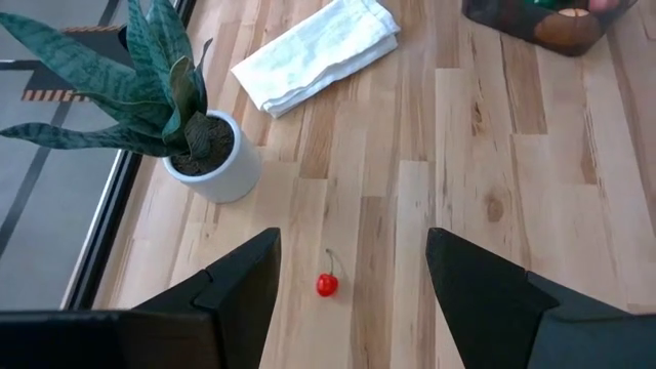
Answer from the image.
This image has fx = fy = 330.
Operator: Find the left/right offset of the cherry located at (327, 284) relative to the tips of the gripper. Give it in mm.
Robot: 14 millimeters to the left.
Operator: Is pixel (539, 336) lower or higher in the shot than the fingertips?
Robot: Lower.
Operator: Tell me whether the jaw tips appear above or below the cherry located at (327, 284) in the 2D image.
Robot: Above.
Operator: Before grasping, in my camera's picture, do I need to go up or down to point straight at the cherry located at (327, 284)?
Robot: Down.
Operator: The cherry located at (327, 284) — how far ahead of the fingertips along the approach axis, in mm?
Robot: ~204 millimeters.
